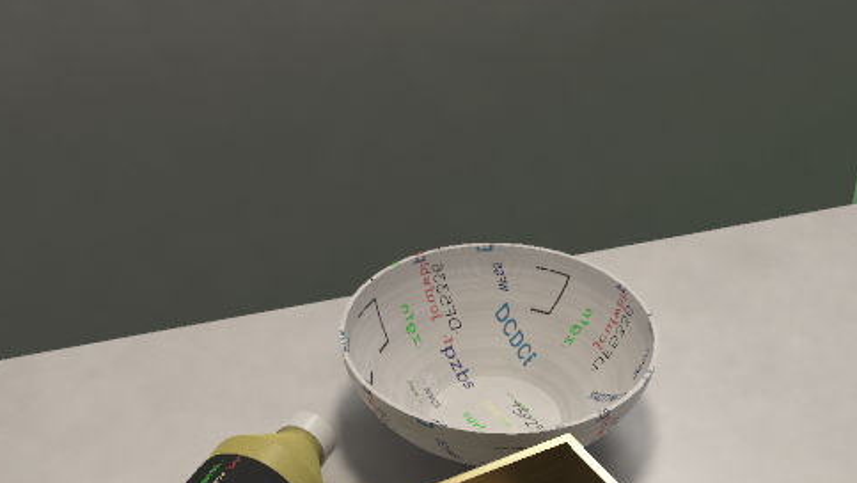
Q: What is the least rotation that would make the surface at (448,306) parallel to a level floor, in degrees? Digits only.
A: 52
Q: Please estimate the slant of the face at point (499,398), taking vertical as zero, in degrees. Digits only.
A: 90
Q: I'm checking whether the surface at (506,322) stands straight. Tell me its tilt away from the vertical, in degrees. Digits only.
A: 45
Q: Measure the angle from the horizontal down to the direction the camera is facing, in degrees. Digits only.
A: 33
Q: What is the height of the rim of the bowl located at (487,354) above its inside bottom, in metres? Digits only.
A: 0.06
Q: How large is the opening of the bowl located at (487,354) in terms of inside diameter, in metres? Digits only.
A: 0.17
